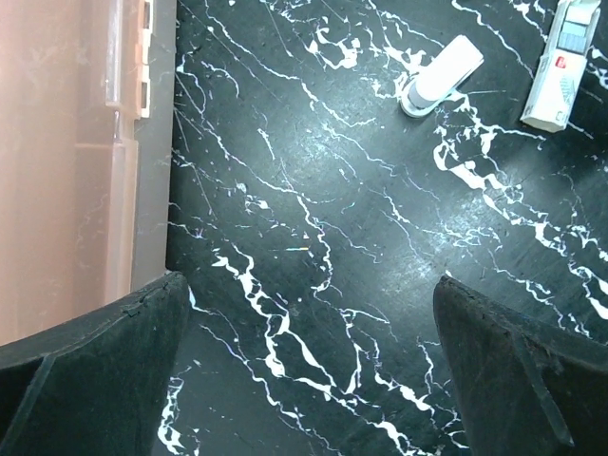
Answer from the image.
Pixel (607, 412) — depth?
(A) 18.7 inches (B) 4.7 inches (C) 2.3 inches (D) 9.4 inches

(C)

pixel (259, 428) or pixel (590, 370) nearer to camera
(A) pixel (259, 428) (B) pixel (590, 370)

(B)

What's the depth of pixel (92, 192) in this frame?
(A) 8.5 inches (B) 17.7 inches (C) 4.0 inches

(A)

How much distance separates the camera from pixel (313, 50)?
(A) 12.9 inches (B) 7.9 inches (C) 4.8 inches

(A)

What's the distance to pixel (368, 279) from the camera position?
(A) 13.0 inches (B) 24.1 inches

(A)

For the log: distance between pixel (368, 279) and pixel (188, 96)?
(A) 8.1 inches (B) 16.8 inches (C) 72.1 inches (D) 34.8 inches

(A)

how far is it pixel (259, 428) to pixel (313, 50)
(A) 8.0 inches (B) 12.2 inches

(B)

